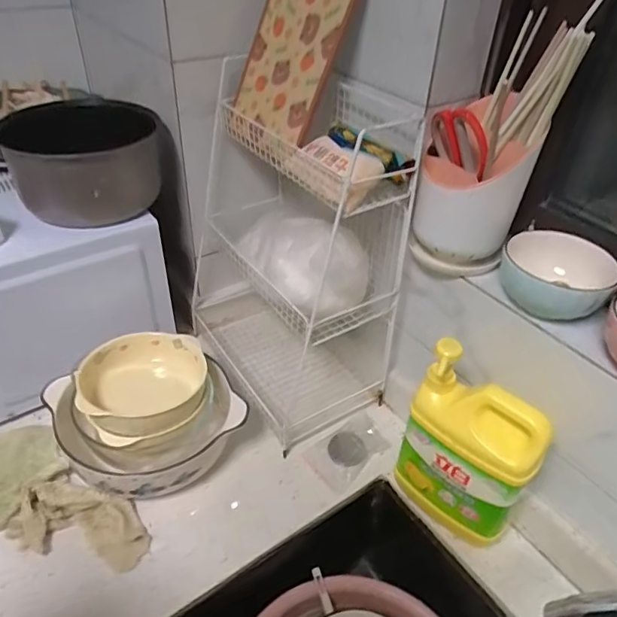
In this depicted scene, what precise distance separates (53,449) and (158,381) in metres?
0.16

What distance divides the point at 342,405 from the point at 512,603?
0.32 metres

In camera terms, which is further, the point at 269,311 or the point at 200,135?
the point at 269,311

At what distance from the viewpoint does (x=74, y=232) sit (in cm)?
70.7

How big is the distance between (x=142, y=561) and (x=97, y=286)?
37.1 centimetres

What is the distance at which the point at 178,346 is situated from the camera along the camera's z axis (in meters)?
0.75

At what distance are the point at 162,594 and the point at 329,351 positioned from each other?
1.431 feet

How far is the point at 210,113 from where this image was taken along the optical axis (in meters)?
0.71

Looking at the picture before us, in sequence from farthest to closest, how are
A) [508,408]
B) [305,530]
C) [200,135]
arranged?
[200,135] > [305,530] > [508,408]

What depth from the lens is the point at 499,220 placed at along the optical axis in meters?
0.58

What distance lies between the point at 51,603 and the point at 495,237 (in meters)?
0.65

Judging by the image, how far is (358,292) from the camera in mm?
672

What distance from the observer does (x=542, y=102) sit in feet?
1.72

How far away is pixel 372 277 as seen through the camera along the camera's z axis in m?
0.71

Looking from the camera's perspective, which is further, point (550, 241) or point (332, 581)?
point (332, 581)

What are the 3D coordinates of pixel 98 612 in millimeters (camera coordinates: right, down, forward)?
(-233, 339, 577)

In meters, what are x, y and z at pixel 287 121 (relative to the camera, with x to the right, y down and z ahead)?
(-0.025, -0.229, 0.635)

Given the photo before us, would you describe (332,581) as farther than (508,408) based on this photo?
Yes

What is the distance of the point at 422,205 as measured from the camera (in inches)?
23.82

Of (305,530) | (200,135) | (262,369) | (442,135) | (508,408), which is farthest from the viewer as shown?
(262,369)

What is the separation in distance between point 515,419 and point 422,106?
14.07 inches

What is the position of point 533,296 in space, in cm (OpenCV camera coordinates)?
(22.1, -1.2, 50.8)

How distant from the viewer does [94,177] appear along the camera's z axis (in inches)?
25.74
